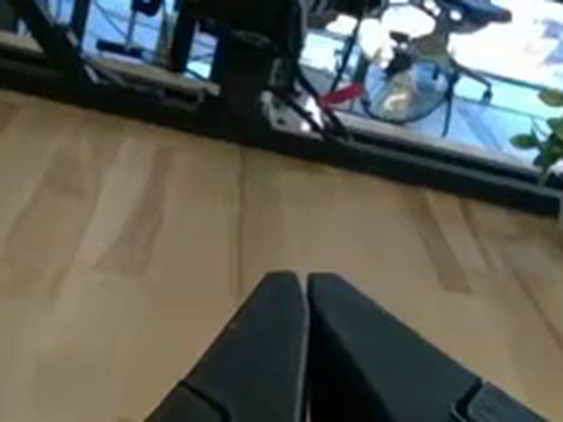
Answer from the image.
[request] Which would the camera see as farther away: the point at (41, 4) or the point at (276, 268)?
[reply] The point at (41, 4).
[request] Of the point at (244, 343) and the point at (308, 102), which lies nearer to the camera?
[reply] The point at (244, 343).
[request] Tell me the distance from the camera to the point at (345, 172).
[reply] About 77.8 centimetres.
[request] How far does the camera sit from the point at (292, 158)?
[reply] About 77.2 centimetres.
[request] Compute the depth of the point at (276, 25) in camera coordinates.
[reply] About 73.2 centimetres.
